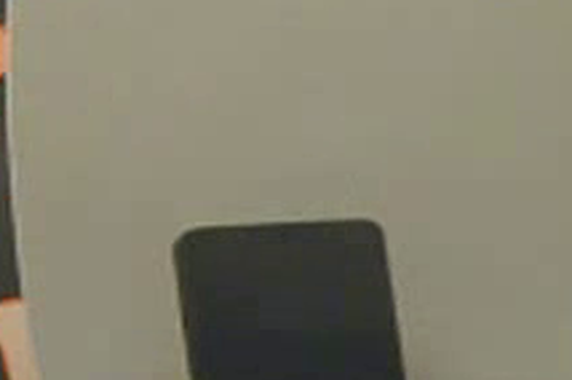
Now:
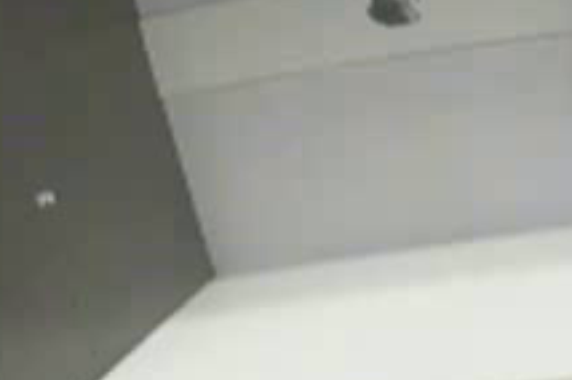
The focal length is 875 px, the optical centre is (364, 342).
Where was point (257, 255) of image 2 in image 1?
out of view
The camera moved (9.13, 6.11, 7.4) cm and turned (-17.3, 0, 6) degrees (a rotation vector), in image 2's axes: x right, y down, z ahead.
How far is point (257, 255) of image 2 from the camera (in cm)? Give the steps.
Same point in image 1: out of view, so can't triangulate
Depth ≈ 67.6 cm
